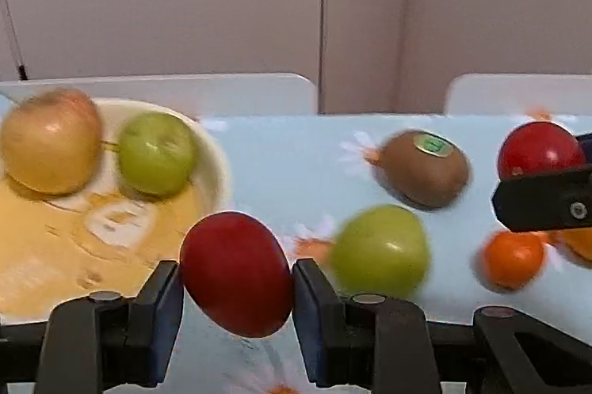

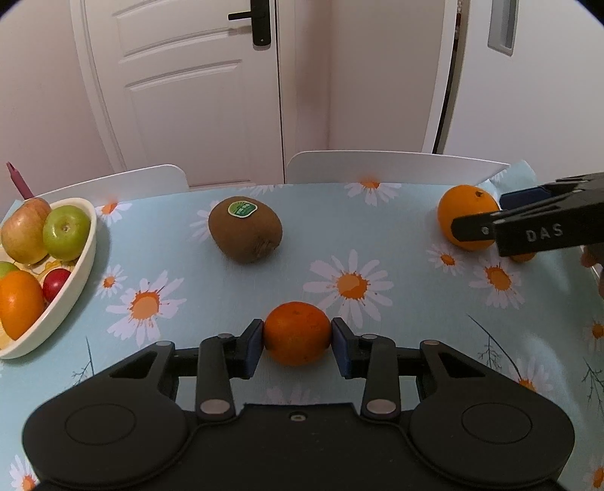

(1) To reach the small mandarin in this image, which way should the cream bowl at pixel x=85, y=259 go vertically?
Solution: Down
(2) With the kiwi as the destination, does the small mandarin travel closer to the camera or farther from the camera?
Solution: Farther
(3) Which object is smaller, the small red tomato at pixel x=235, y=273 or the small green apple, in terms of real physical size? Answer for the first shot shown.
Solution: The small red tomato
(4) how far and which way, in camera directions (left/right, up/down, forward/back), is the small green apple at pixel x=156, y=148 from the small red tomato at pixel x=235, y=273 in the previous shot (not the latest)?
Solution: 49 mm left, then 28 mm up, then 221 mm forward
